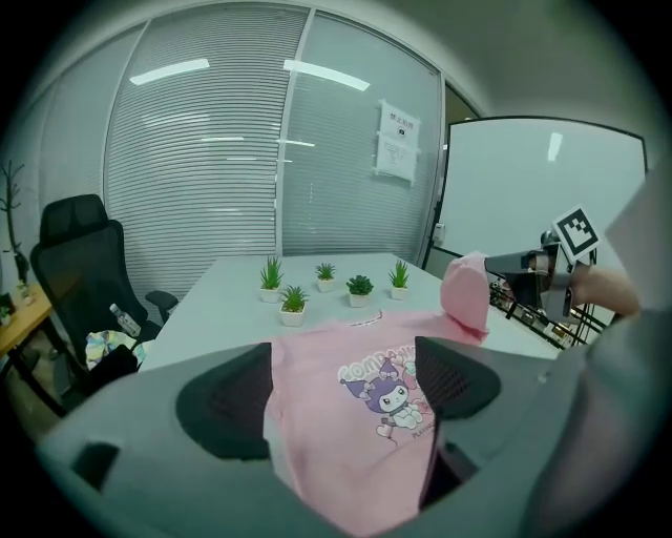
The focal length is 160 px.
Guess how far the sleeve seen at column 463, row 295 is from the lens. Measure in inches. about 11.0 inches
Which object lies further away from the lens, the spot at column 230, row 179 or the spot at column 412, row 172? the spot at column 412, row 172
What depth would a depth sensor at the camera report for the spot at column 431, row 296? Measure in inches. about 20.8 inches
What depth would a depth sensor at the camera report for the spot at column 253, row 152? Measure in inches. about 23.6 inches
